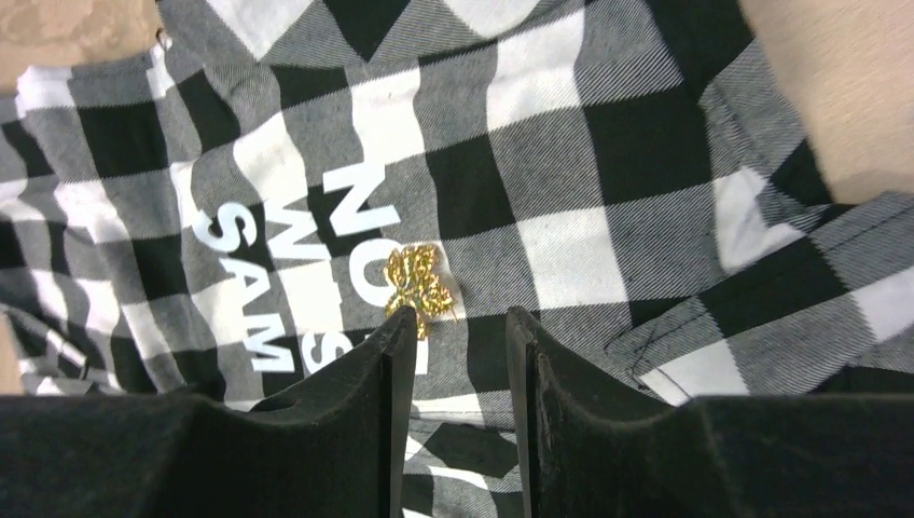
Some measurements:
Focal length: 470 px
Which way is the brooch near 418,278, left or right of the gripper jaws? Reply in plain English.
With the gripper as reference, the brooch near 418,278 sits to the left.
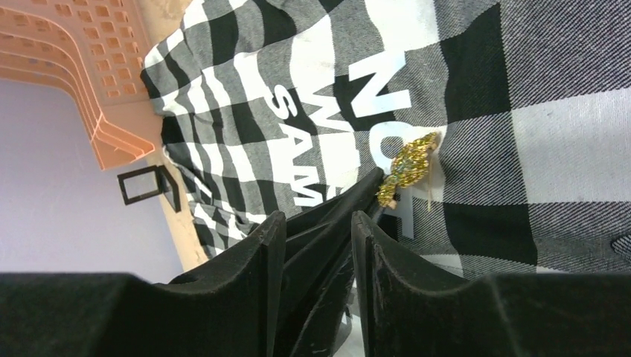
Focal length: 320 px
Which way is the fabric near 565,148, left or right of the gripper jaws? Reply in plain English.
With the gripper as reference, the fabric near 565,148 sits to the right.
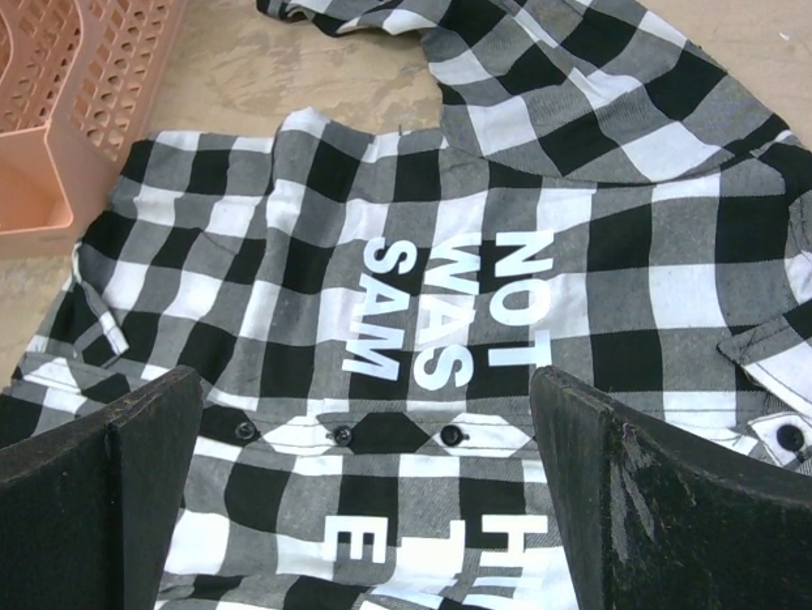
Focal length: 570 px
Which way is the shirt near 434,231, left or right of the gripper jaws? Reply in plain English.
With the gripper as reference, the shirt near 434,231 sits to the right.
